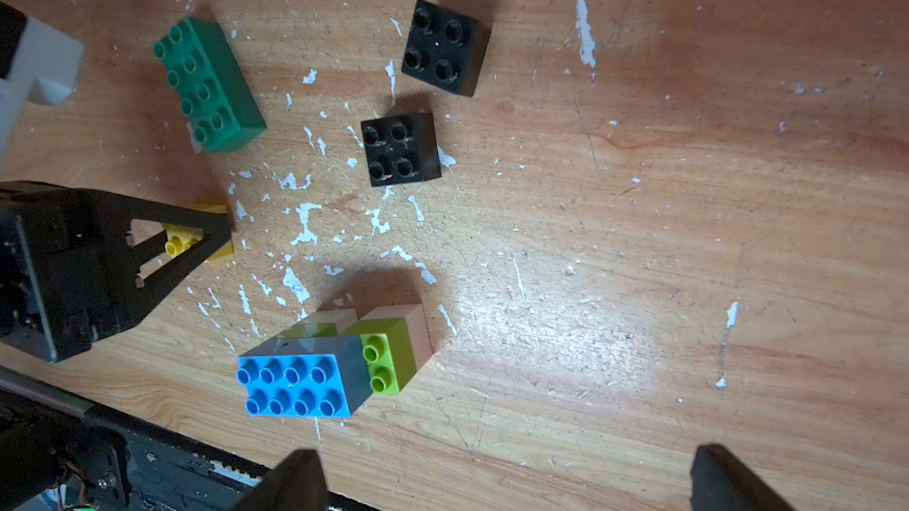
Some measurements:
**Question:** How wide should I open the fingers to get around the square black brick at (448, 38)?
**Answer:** About 3.6 cm

